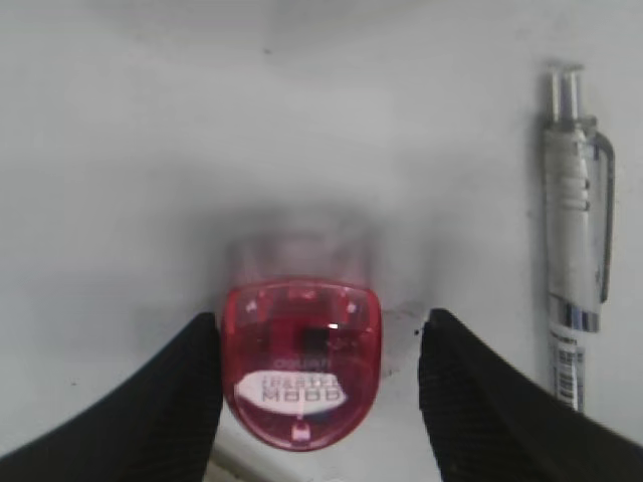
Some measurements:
Query: What's the z-distance of point (578, 89) from the camera, in millimetres?
Result: 110
Query: Estimate the true distance between point (188, 313) and point (327, 430). I need it in millimetres.
Result: 45
Query: Point (511, 402) and point (98, 343): which one is nearer to the camera?
Result: point (511, 402)
Query: Distance of point (327, 430) from the lens, in millimetres?
Result: 117
Query: How far is point (328, 36) from where the picture was taken, in millimetres?
Result: 104
Query: Find the distance between point (188, 313) and the camera. I need it in millimetres.
Result: 126
Query: distance from camera to point (527, 213), in millimetres?
Result: 121
Query: Point (527, 213) from point (328, 36), distance, in millimetres?
Result: 64
